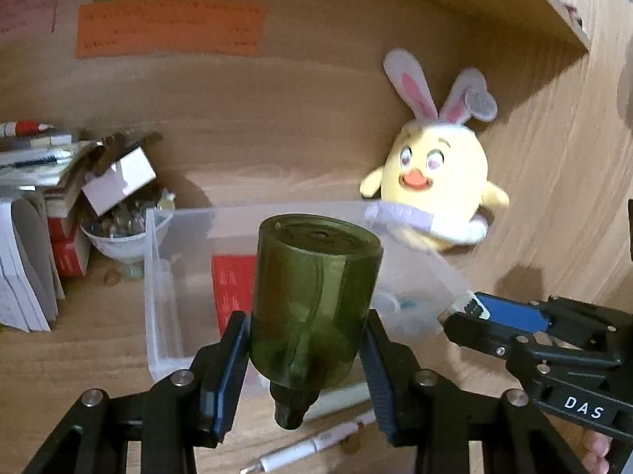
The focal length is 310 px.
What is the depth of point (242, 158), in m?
0.378
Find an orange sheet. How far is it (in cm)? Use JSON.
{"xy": [125, 27], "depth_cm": 22.7}
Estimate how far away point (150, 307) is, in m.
0.172
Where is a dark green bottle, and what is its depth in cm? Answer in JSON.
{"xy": [318, 265], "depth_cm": 8.4}
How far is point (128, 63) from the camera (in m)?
0.253
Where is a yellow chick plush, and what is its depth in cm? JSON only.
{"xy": [433, 185], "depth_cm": 35.5}
